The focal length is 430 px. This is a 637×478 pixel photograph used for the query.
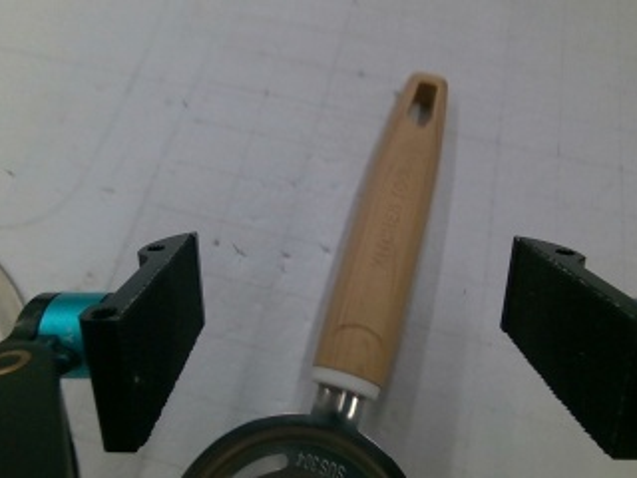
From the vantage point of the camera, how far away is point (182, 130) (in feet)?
0.557

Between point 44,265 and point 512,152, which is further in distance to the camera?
point 512,152

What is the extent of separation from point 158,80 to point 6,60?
0.219 feet

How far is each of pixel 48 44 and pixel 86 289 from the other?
11.5 centimetres

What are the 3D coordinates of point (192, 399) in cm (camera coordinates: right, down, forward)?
(-4.0, 5.0, 13.5)

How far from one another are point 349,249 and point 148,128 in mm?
97

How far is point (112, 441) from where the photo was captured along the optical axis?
0.067 m

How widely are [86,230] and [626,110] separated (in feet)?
0.714

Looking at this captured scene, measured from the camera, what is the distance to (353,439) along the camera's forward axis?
120mm

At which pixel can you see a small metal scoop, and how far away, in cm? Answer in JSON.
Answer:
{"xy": [291, 457], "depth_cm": 12.0}

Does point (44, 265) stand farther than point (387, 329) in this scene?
Yes

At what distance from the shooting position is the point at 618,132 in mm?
175

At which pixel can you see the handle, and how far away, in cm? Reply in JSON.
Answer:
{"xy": [391, 230], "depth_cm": 13.6}

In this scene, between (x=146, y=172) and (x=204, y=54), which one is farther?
(x=204, y=54)

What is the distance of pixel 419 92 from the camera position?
0.163 m

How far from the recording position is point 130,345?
7.0 cm

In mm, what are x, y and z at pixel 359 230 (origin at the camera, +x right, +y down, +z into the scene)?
(13, -3, 138)

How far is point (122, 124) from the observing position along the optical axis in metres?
0.170

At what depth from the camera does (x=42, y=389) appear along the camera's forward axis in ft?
0.187
